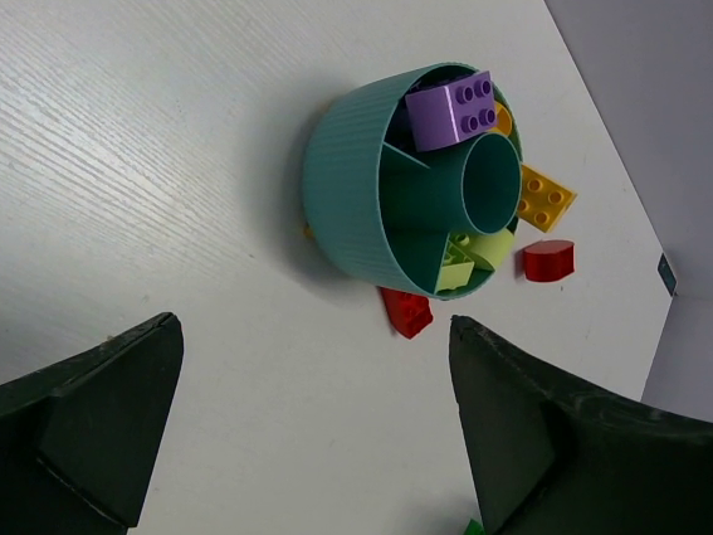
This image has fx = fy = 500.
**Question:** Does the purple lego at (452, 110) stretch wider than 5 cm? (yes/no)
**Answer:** no

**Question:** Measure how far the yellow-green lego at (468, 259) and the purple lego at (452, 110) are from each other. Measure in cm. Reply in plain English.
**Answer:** It comes to 11 cm.

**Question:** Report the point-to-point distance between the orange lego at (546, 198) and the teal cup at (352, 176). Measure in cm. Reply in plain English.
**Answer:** Looks like 14 cm.

